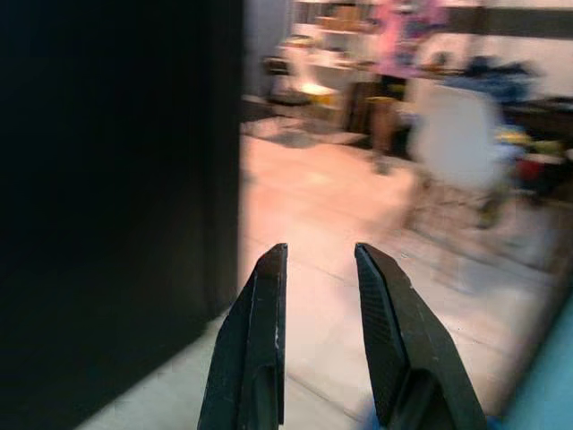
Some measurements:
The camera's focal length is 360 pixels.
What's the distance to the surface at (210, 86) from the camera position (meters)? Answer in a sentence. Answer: The estimated depth of the surface at (210, 86) from the camera is 0.826 m.
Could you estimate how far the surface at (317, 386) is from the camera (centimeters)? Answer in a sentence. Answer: The camera sees the surface at (317, 386) at a depth of 97.2 cm.
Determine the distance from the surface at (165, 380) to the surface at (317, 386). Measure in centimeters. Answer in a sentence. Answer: Taking depth into account, the surface at (165, 380) and the surface at (317, 386) are 40.0 cm apart.
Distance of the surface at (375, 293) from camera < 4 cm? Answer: No.
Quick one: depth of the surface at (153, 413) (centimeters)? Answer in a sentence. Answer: The surface at (153, 413) sits 86.3 cm from the camera.
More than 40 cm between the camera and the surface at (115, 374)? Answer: Yes.
